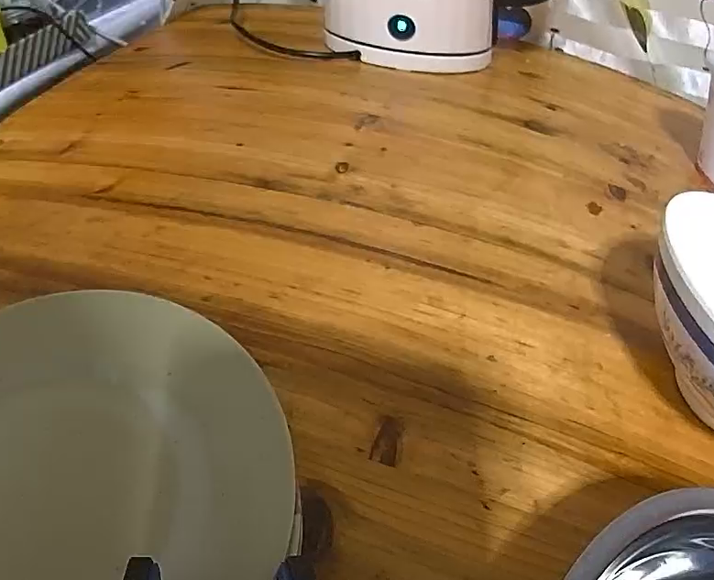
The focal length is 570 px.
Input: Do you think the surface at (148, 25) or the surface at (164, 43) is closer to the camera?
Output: the surface at (164, 43)
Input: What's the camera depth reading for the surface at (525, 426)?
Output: 18.9 centimeters
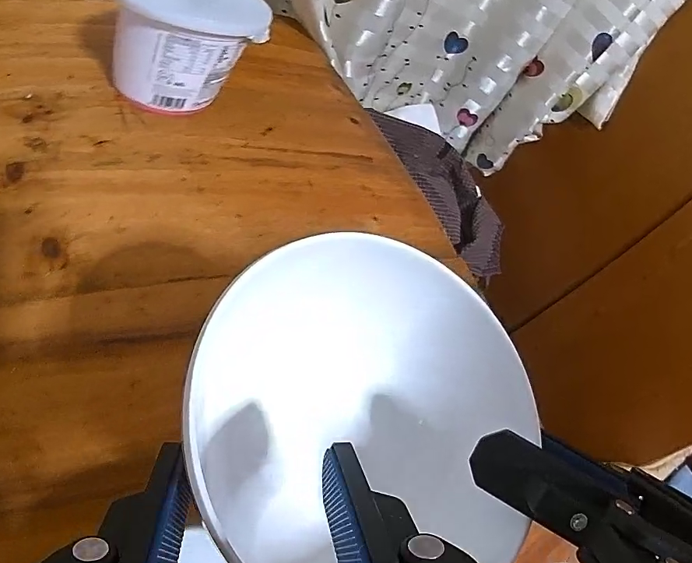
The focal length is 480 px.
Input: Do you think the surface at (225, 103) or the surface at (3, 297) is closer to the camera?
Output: the surface at (3, 297)
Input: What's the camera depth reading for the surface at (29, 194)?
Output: 23.2 centimeters
